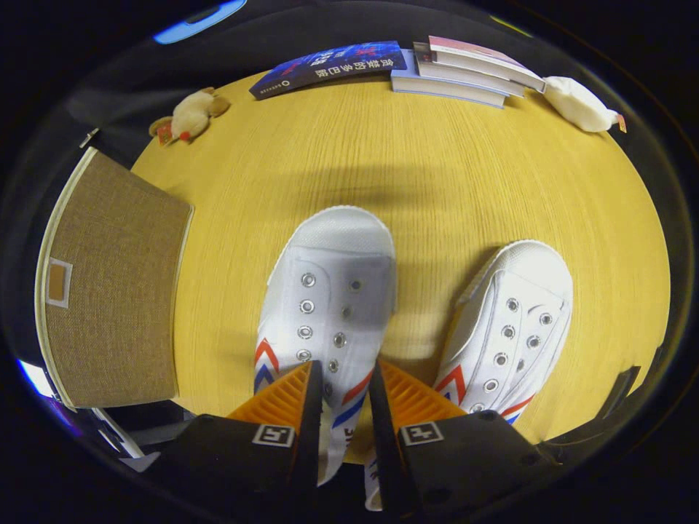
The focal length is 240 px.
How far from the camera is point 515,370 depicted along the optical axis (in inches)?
3.91

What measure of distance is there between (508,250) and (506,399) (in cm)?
10.7

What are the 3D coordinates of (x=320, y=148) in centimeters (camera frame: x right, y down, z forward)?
(-3.1, -14.1, 23.0)

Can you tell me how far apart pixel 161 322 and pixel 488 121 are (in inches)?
17.89

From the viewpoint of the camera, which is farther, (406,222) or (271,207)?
(271,207)

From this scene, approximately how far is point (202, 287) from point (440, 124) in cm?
32.5

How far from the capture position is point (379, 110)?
22.9 centimetres

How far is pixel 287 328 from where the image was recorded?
144 millimetres

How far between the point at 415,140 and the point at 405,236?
0.403ft

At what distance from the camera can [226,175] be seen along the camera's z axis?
0.848ft

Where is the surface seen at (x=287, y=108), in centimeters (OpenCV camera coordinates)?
(-8.9, -26.1, 27.4)

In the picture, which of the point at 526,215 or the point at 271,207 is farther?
the point at 271,207

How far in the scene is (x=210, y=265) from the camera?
222mm

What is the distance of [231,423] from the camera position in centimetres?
6.1

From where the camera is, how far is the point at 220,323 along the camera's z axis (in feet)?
0.661

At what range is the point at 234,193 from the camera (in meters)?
0.245

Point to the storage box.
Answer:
(116,291)

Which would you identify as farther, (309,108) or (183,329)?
(309,108)
